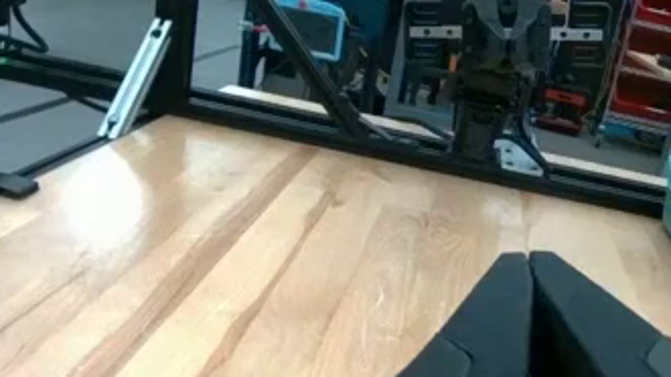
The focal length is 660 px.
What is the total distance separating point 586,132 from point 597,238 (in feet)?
10.722

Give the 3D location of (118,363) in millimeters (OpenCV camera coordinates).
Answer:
(-111, 92, 374)

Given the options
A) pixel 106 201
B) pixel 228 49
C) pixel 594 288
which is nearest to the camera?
pixel 594 288

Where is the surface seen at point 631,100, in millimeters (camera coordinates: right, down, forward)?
(1672, -499, 3480)

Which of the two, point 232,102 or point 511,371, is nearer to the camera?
point 511,371

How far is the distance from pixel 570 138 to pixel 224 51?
218.2 centimetres

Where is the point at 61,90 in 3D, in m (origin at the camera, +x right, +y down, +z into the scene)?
(-0.307, -0.114, 0.817)

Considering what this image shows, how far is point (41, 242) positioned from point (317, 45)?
223.3 centimetres

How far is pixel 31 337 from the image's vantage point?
0.388 meters

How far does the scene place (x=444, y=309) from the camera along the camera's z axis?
464mm

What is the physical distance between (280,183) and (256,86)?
224.1 centimetres

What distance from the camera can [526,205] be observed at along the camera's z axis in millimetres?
670

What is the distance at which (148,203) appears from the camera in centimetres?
56.2

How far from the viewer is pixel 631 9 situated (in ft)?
11.742

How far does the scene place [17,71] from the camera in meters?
0.825

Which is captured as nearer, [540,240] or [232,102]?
[540,240]

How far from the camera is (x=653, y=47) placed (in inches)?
141.78

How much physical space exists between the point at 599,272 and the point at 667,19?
3574mm

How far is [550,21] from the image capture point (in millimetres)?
532

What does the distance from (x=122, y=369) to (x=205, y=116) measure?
1.466 ft

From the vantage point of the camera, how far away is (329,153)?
73.9 cm

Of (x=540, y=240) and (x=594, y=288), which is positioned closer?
(x=594, y=288)

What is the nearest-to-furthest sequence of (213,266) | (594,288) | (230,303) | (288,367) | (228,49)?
(594,288)
(288,367)
(230,303)
(213,266)
(228,49)
